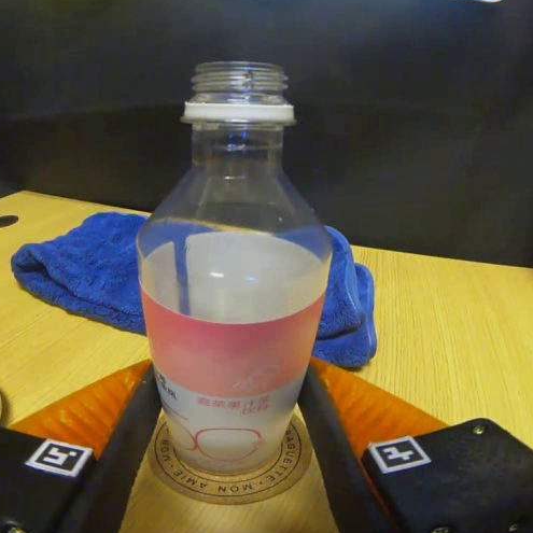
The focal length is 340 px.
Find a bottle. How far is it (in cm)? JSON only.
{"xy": [236, 249], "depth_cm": 8.7}
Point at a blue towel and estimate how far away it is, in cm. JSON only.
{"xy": [78, 267], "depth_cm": 30.8}
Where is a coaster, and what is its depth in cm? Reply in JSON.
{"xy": [274, 472], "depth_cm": 13.5}
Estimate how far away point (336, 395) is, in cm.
10.6
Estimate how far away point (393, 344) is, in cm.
24.0
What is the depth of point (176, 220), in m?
0.094
